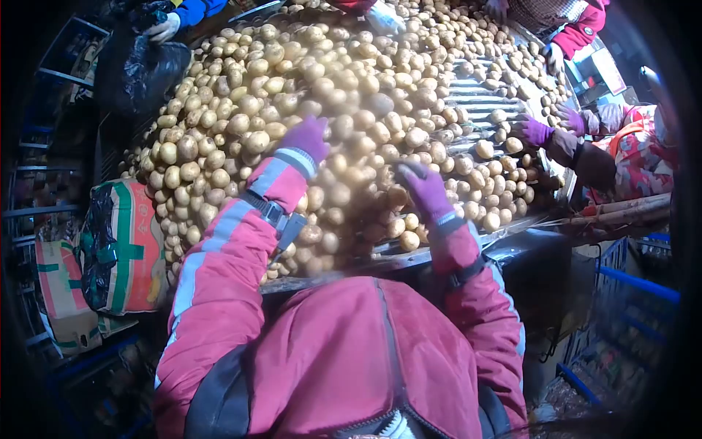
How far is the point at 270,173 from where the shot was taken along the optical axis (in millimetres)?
330

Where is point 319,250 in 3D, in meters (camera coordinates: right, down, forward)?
(-0.060, 0.067, 0.530)

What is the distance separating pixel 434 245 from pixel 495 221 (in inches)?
10.37

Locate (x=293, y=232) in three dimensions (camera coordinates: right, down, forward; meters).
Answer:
(-0.088, 0.017, 0.373)

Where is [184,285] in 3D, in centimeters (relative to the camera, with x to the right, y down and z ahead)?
(-19.3, 7.5, 21.2)

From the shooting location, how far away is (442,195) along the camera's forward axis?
35.8 centimetres

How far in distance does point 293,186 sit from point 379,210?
22.4 centimetres

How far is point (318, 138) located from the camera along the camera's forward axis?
1.401 ft

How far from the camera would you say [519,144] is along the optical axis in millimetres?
497

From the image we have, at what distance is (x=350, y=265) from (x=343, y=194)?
174 millimetres

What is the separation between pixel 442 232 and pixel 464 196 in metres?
0.227

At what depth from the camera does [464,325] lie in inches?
11.41

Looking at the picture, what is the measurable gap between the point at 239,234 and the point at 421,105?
20.52 inches

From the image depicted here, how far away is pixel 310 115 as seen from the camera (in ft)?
1.449

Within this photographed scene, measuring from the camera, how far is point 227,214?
0.297 m

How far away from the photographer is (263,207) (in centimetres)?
33.3

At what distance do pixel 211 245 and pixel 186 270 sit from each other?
0.053 metres

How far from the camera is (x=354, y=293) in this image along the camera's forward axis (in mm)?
299
